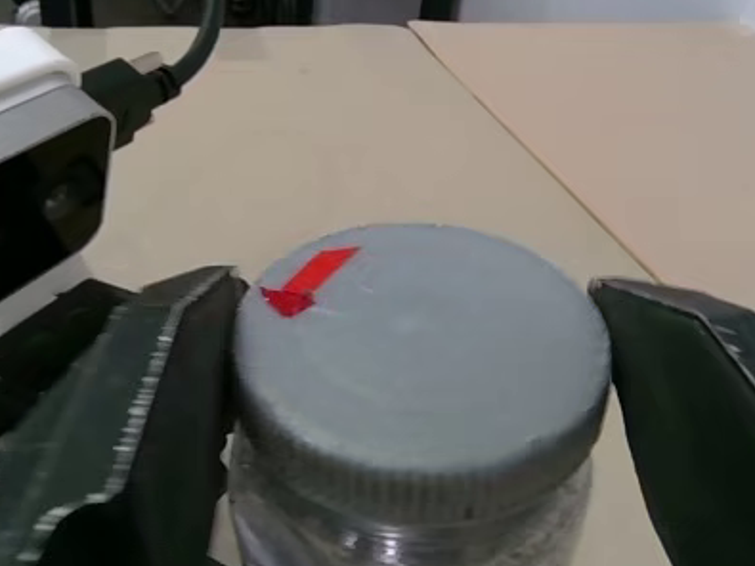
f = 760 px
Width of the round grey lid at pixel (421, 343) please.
The breadth of the round grey lid at pixel (421, 343) is about 43mm.
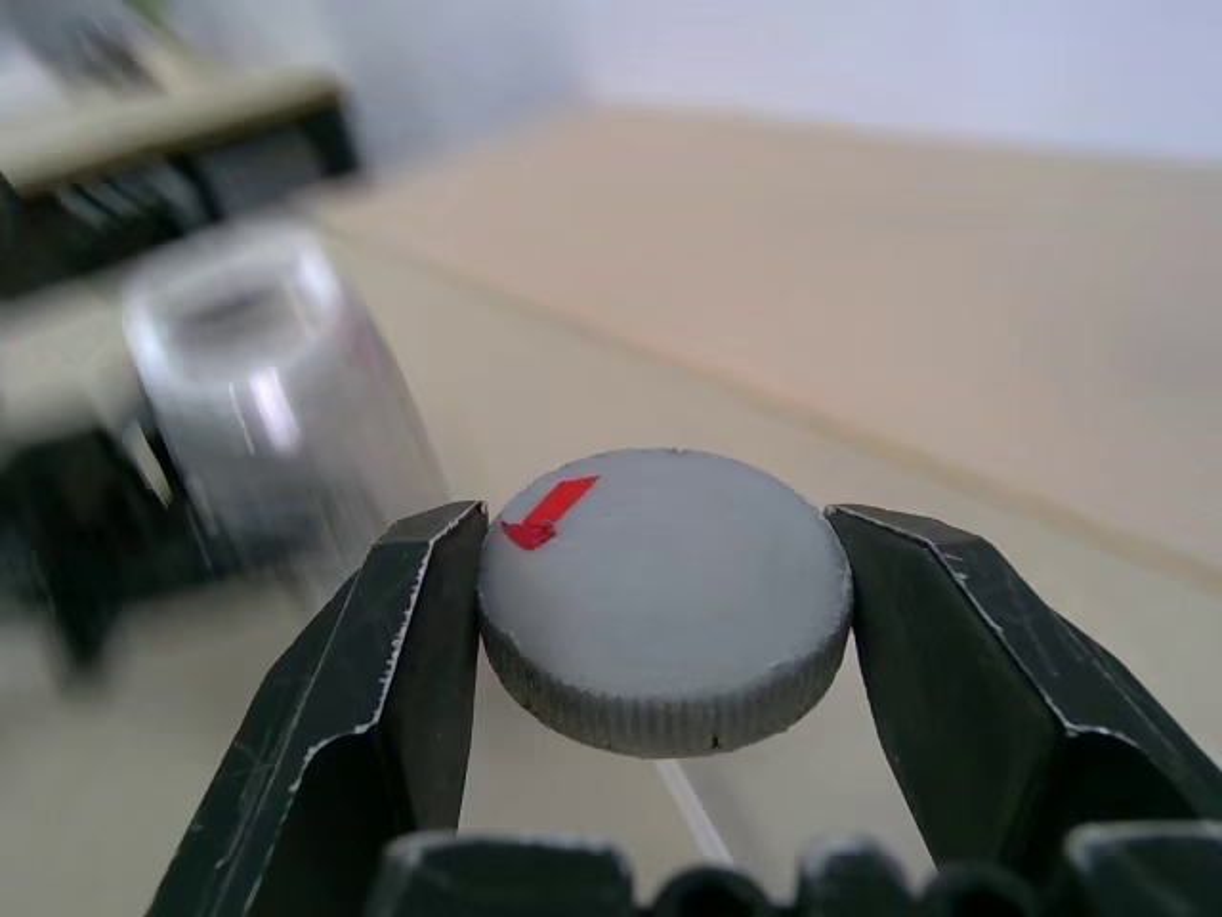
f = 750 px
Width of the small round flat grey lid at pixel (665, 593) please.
The breadth of the small round flat grey lid at pixel (665, 593) is about 43mm.
